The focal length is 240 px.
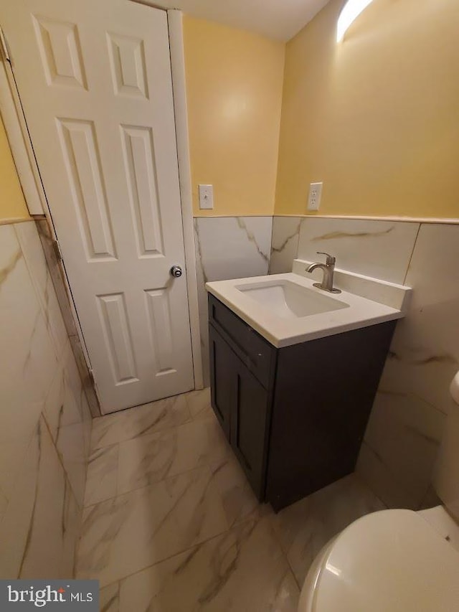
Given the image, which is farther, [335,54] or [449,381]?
[335,54]

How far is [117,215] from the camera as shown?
118 cm

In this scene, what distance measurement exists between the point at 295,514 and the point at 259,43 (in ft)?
7.17

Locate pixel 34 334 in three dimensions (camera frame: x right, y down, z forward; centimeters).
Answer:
(-66, 10, 81)

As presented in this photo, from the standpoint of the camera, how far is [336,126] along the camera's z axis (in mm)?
1019

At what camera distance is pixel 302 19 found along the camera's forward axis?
1058mm

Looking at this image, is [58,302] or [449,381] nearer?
[449,381]

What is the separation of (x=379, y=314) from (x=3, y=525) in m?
1.11

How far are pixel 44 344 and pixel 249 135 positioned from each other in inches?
54.8

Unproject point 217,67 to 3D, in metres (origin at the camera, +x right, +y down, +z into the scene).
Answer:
(-0.06, -1.15, 1.15)

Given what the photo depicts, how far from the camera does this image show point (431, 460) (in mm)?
845

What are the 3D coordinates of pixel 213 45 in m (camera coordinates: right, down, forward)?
(-0.08, -1.21, 1.12)

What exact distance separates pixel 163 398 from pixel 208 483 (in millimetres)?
648

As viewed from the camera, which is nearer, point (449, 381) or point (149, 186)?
point (449, 381)

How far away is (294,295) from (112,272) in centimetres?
94

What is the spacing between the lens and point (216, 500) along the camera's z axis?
1062 mm

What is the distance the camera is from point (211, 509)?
3.38 ft

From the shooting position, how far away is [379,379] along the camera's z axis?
0.97 meters

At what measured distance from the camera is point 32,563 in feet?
1.91

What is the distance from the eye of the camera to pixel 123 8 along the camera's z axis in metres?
0.94

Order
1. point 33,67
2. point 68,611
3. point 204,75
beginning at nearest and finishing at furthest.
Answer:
point 68,611 → point 33,67 → point 204,75

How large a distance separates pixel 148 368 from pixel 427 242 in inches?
59.1

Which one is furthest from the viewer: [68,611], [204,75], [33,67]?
[204,75]
